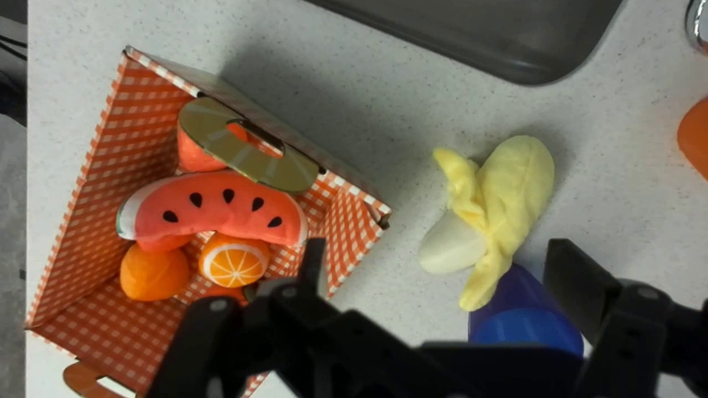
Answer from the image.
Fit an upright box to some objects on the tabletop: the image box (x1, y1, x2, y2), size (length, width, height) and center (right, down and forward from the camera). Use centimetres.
plush banana toy: [419, 136, 554, 311], [10.8, 7.8, 8.1], [9.2, 0.8, 29.0] cm

